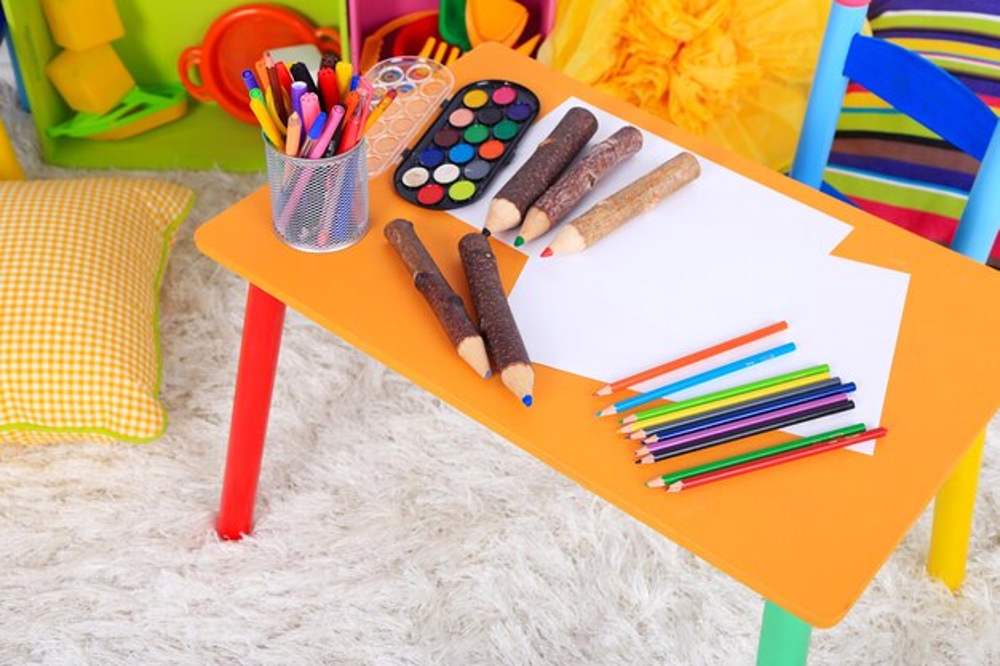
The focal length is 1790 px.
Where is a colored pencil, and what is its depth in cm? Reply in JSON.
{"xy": [746, 433], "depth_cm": 136.7}
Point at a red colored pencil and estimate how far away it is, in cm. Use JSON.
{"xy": [775, 460], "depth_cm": 134.5}
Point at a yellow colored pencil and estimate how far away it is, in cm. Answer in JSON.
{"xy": [719, 404], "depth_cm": 138.5}
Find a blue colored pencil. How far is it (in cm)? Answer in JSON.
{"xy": [732, 408], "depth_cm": 138.2}
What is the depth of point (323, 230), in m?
1.486
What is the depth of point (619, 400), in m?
1.400
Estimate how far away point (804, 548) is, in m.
1.298
